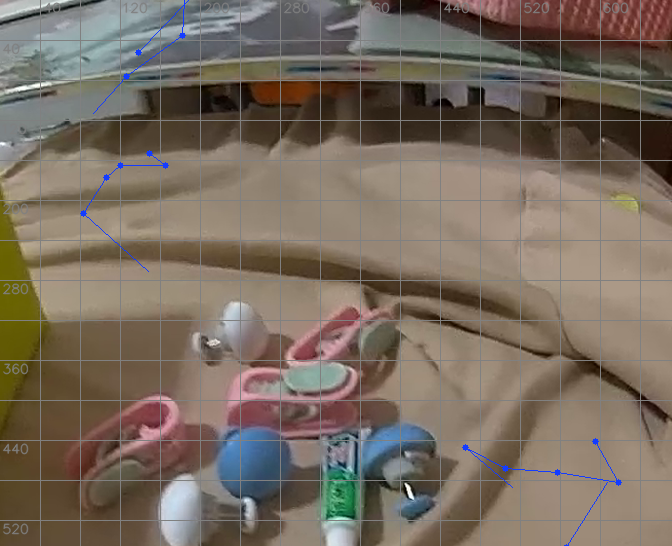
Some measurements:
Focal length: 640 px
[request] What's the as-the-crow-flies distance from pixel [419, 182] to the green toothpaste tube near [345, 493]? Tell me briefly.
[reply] ~228 millimetres
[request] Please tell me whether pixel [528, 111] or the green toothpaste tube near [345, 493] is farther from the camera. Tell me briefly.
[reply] Pixel [528, 111] is deeper.
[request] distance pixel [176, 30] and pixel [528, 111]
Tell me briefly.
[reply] My estimate is 289 millimetres.
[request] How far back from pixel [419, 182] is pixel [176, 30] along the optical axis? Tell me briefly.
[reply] That's about 119 millimetres.
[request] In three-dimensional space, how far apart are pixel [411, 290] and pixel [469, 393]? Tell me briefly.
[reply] About 61 millimetres.
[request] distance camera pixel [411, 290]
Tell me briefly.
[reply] I'd estimate 290 millimetres.
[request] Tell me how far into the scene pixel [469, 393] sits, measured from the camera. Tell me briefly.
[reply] Its depth is about 248 millimetres.
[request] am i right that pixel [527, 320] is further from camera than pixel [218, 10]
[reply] No
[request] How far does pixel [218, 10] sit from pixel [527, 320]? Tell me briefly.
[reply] Approximately 440 millimetres.
